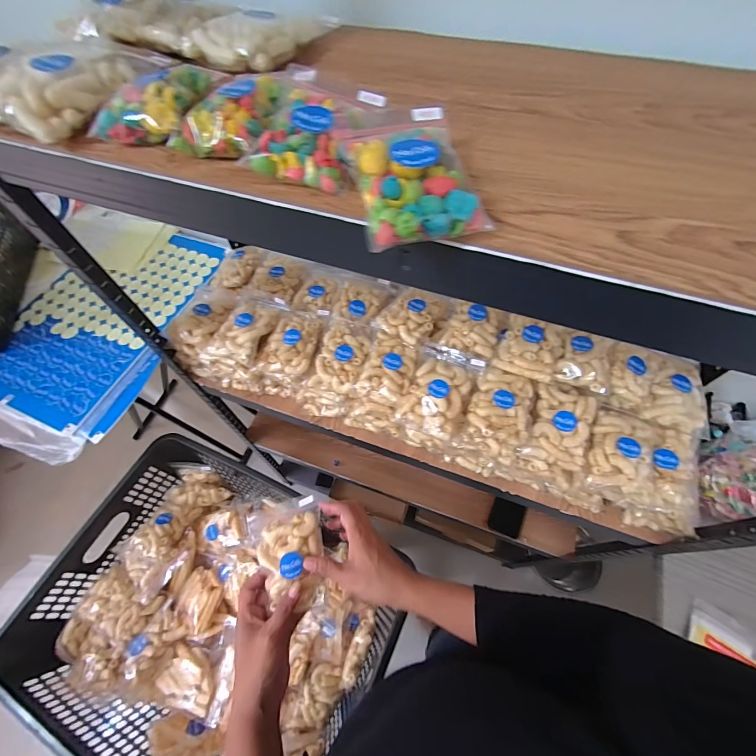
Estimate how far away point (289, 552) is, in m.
0.452
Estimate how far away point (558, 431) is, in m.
0.493
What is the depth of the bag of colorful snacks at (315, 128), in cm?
25.6
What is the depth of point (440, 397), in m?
0.511
